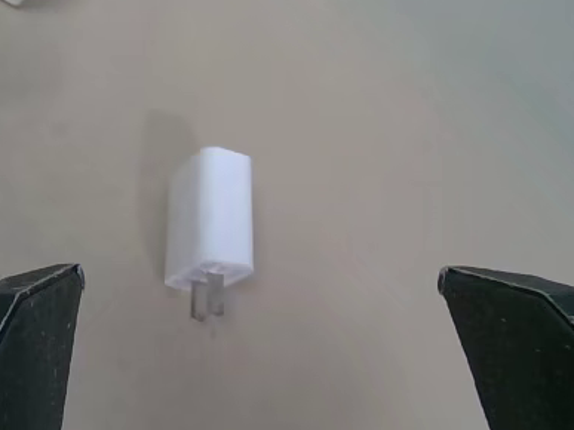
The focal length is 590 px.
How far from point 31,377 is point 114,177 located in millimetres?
171

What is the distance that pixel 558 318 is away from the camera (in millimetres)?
75

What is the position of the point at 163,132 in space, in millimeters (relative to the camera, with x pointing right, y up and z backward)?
(-54, 36, -254)

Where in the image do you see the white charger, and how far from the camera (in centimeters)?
(211,218), 21.2 centimeters

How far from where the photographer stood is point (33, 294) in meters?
0.08

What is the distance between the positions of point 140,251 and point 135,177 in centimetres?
3.2

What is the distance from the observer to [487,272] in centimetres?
9.7

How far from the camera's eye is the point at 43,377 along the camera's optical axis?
0.08 m

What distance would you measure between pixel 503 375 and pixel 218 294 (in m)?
0.14

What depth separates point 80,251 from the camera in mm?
216

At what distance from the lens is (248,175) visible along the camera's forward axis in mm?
229

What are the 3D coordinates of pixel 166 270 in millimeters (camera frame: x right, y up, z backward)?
(-46, -21, -223)

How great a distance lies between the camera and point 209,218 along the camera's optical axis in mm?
211

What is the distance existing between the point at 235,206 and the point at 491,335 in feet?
0.46

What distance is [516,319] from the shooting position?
0.08 m
